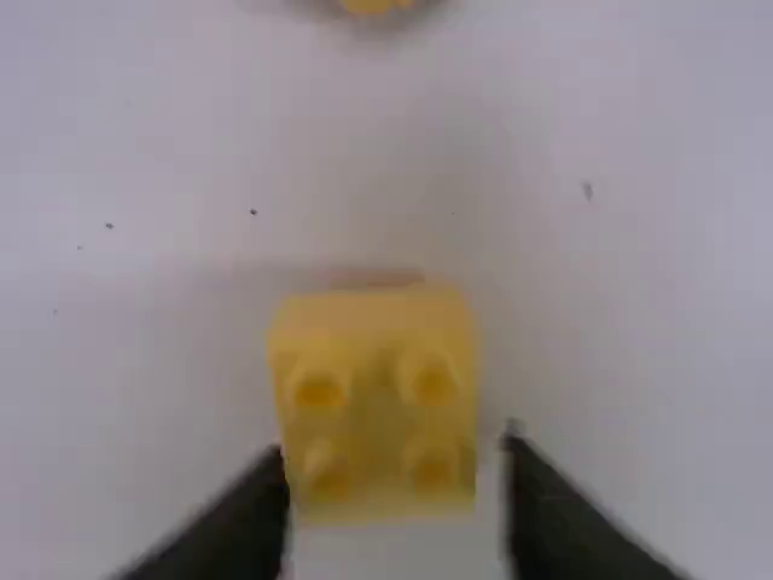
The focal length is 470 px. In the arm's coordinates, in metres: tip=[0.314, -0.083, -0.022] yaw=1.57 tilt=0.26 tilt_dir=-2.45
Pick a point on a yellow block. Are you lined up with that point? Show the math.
Yellow block: pixel (376, 399)
Where the gripper would land: (399, 465)
Gap right in the image ≈ -0.001 m
Gap up in the image ≈ 0.024 m
Image right, in the arm's axes = (cos(yaw), sin(yaw)) = (cos(1.57), sin(1.57)) = (0.001, 1.000)
Image up, in the arm's axes = (-sin(yaw), cos(yaw)) = (-1.000, 0.001)
Move = gap right · image right + gap up · image up = -0.001 · (0.001, 1.000) + 0.024 · (-1.000, 0.001) = (-0.024, -0.001) m
Goal = tip + move = (0.314, -0.083) + (-0.024, -0.001) = (0.290, -0.084) m
Length of the move = √((-0.024)² + (-0.001)²) = 0.024 m
Lined up (within 0.02 m)? 0.024 ≥ 0.02, so no
